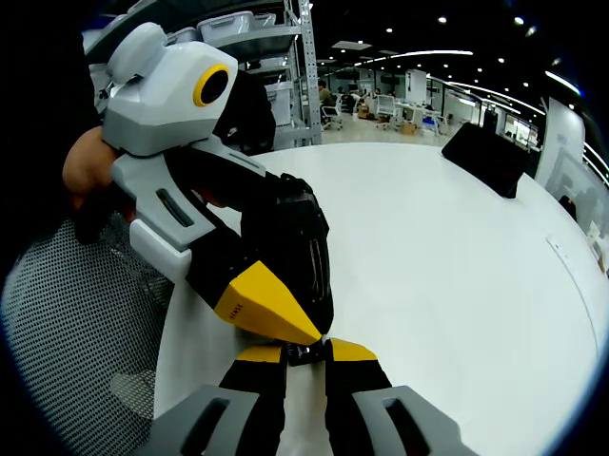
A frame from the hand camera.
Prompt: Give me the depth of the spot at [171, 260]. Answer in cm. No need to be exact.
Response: Somewhere near 7 centimetres.

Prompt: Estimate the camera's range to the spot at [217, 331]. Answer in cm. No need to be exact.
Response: It's roughly 14 centimetres from the lens.

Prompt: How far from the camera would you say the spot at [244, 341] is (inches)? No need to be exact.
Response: Somewhere near 5 inches.

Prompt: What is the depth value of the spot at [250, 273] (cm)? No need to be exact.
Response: It's about 9 centimetres away.

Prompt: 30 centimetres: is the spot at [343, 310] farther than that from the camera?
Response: No

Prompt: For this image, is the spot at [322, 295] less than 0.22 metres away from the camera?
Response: Yes

